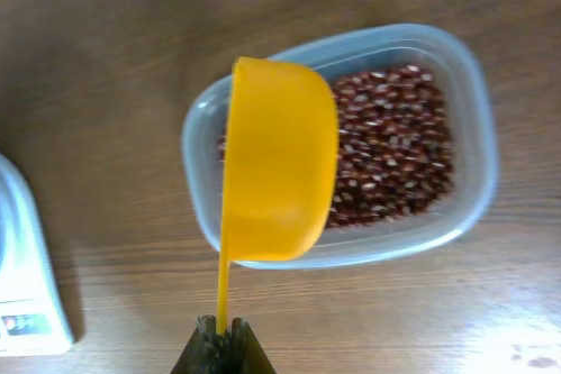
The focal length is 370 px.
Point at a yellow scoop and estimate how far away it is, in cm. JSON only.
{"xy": [282, 134], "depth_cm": 10.0}
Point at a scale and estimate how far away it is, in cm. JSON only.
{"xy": [12, 325], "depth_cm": 36.9}
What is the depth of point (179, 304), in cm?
32.4
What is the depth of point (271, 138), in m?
0.099
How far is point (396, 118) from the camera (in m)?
0.209
